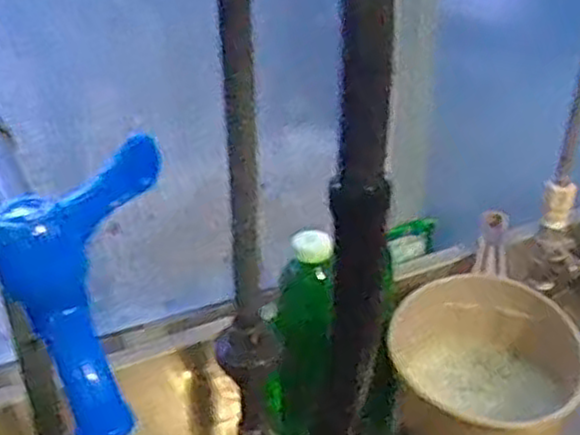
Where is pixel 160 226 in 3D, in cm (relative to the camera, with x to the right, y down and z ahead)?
(-12.7, 0.9, 75.5)

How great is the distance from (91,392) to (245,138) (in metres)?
0.25

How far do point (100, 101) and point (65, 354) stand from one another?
43.4 centimetres

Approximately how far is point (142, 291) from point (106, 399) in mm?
504

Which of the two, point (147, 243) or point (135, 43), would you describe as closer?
point (135, 43)

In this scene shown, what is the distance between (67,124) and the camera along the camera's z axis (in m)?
0.67

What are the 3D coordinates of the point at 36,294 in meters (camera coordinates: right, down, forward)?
(-0.088, 0.027, 0.272)

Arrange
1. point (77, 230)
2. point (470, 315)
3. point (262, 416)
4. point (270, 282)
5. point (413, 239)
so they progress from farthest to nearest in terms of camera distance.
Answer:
point (413, 239)
point (470, 315)
point (262, 416)
point (270, 282)
point (77, 230)

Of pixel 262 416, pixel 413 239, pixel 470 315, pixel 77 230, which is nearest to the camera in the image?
pixel 77 230

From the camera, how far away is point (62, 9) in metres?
0.62

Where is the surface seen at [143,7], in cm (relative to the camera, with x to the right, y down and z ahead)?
(-12.3, -17.7, 64.7)

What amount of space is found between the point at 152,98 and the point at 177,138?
0.05m

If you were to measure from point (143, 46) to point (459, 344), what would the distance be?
411 mm

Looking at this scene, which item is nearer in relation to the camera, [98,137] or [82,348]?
[82,348]

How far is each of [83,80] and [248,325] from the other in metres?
0.26

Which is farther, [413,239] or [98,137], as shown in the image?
[413,239]

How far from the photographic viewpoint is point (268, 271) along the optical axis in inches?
21.57

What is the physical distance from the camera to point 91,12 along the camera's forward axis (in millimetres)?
635

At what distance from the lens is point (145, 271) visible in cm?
76.6

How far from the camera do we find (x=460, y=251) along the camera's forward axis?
73.8 centimetres

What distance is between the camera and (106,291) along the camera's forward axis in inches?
29.76

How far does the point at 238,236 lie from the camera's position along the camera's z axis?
53.8cm

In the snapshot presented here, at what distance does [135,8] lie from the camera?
646mm
